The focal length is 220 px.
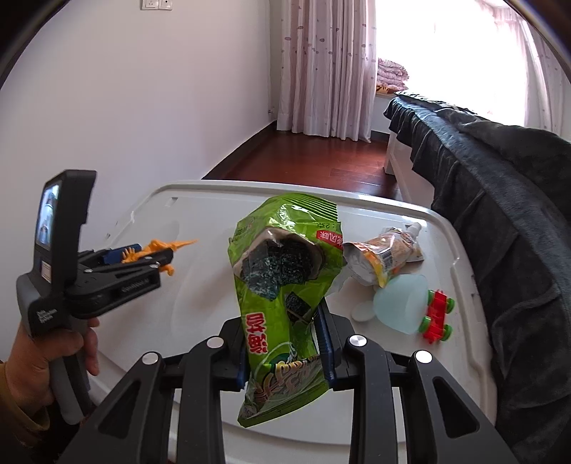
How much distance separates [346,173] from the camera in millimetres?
1238

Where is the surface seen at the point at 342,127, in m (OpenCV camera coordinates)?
(0.455, -0.992, 1.581)

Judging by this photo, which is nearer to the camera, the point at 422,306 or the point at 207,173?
the point at 422,306

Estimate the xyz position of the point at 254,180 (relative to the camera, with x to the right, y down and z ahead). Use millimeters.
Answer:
(-187, -380, 1189)

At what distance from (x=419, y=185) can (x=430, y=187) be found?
128 millimetres

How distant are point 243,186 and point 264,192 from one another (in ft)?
0.147

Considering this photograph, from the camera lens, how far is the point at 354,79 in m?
1.273

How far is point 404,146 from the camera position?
822mm

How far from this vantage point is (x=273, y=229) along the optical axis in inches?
3.65

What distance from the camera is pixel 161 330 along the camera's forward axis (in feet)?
0.699

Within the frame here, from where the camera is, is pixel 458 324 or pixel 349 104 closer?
pixel 458 324

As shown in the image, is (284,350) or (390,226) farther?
(390,226)

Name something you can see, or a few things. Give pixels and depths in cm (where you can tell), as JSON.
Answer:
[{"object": "dinosaur", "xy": [161, 248], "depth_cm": 21.4}, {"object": "crumpled squeeze pouch", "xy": [385, 255], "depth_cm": 22.0}, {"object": "pale blue cup", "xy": [403, 303], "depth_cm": 19.0}, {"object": "green snack bag", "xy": [282, 286], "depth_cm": 8.8}, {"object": "dark cover", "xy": [500, 178]}]

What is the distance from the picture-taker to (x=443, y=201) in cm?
38.8

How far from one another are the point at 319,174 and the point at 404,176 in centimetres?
51.4

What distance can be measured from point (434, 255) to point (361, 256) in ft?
0.529

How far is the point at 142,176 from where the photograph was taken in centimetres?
63.6

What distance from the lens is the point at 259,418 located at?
81 mm
